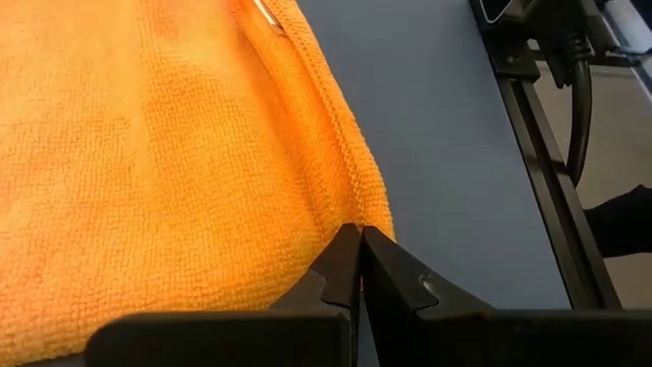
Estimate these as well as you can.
- whats the distance to the cloth at (324, 189) from the gripper fingers
A rough figure will do.
- roughly 22 millimetres
